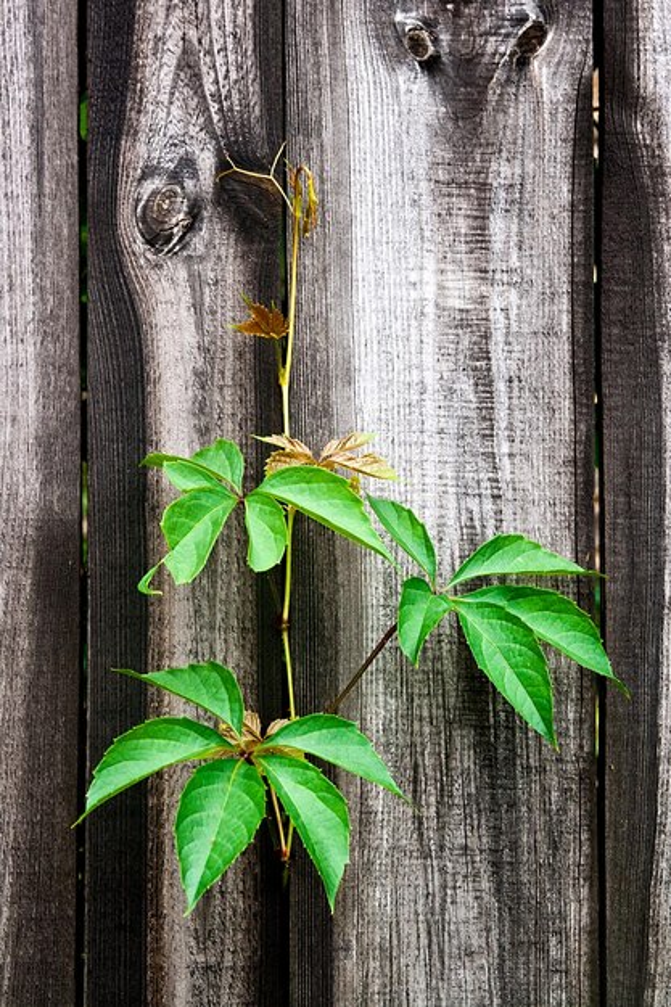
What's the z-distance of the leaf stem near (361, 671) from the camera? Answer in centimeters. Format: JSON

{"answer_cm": 64.9}

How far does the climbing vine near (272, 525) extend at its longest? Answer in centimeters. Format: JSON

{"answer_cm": 31.4}

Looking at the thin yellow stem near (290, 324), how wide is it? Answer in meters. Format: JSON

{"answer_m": 0.004}

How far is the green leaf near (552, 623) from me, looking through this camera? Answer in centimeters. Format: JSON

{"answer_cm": 62.7}

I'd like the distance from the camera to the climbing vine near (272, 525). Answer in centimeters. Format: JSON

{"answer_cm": 57.8}

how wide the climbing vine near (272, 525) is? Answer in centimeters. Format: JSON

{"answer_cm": 20.6}

